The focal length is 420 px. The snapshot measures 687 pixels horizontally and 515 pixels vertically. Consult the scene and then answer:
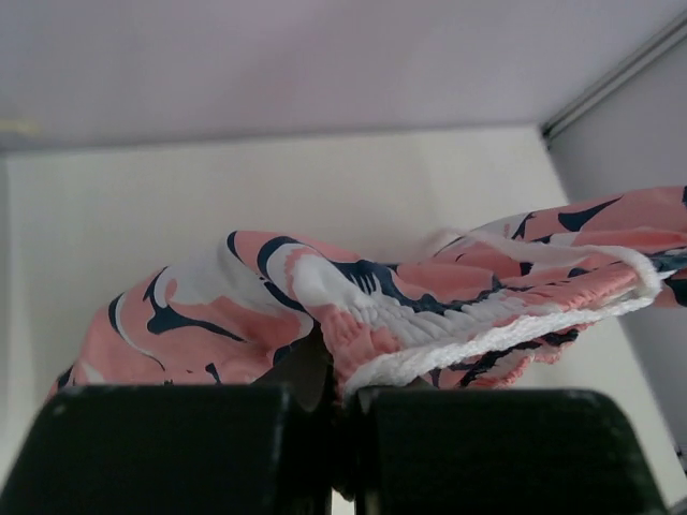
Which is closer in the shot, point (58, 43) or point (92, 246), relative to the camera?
point (58, 43)

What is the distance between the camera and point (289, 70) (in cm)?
51.2

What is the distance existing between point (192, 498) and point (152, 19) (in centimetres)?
47.7

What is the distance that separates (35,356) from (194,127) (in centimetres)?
33.6

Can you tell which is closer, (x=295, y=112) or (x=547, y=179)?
(x=295, y=112)

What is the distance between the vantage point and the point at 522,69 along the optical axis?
0.65 m

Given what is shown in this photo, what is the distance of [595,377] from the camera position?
2.269 feet

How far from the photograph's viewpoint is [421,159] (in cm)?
71.0

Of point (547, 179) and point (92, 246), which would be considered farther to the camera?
point (547, 179)

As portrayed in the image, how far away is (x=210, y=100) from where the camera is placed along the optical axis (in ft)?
1.72

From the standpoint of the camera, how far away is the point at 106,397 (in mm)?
34

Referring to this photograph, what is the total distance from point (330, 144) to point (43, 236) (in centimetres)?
40.5

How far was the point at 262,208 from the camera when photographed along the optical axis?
585mm

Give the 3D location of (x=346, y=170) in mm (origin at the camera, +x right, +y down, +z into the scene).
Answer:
(1, -142, 653)

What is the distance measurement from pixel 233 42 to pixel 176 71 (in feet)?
0.25

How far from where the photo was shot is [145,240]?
20.43 inches

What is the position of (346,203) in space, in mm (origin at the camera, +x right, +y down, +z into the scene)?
(1, -87, 633)
